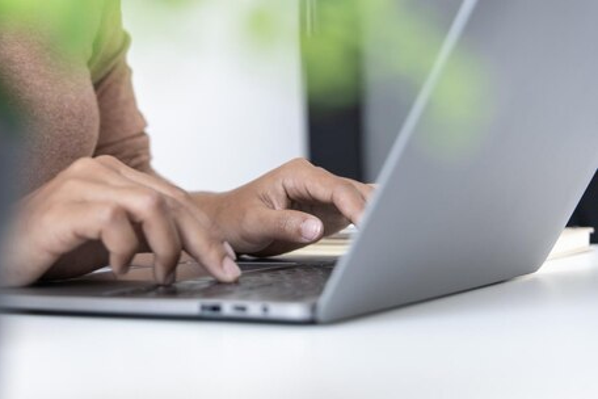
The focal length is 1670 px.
Query: Distance from camera to the laptop keyboard at (245,286): does it exceed 2 m?
Result: nope
Query: Distance from camera to point (538,9): does it exceed 2 m?
Result: nope
Query: Distance from camera to point (576,25): does it exceed 2 m?
Result: nope
Query: Distance from camera to point (34,223): does it exceed 0.68 m?
Result: yep
Query: Distance from camera to point (54,206): does it exceed 2.4 m?
Result: nope
Query: Find the real distance, not the image one, between point (538,9) and the laptop keyboard at (245,286). Give it in m. A rough figure will do. Tell me briefly.
Result: Roughly 0.3 m in a straight line.
Query: Can you estimate how far point (54,206) is from point (576,25) (m)? A rough figure will do. Tell me briefly.
Result: The distance is about 0.4 m.
